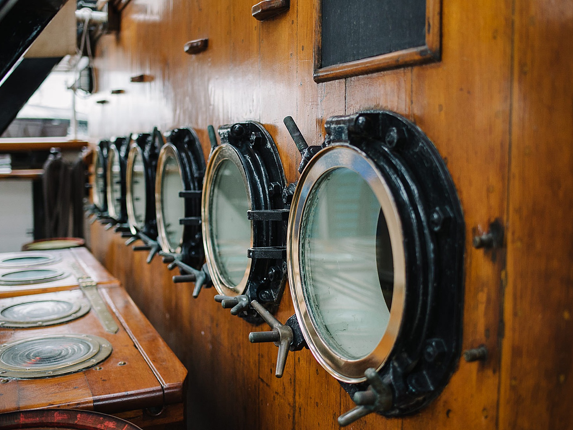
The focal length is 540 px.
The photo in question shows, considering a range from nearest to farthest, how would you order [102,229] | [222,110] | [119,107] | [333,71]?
[333,71] < [222,110] < [119,107] < [102,229]

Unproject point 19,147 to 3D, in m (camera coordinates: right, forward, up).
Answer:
(-2.95, 5.87, 0.74)

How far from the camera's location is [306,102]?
155 cm

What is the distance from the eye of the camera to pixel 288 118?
1536 millimetres

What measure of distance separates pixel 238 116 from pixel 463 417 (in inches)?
53.8

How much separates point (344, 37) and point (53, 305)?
7.21 ft

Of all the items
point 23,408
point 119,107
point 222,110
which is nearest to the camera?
point 23,408

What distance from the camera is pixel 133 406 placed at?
1764 mm

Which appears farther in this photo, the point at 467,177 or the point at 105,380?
the point at 105,380

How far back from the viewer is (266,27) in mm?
1779

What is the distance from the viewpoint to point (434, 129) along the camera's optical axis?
3.59 ft

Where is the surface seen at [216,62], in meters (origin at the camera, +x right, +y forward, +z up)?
(-0.29, 2.22, 0.63)

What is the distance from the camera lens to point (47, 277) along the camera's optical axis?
345 cm

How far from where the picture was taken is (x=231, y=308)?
1924 millimetres

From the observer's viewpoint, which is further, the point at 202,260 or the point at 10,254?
the point at 10,254

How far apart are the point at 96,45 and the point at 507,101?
468cm

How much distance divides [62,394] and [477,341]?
1342mm

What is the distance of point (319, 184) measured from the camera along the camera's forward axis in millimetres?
1377

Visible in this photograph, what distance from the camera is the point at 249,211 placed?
1.67 meters

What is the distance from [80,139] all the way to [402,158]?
5818 millimetres

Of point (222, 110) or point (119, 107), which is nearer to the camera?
point (222, 110)

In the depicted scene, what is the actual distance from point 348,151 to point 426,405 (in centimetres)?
57

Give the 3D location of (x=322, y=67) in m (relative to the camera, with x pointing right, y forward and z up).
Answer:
(0.10, 1.44, 0.39)
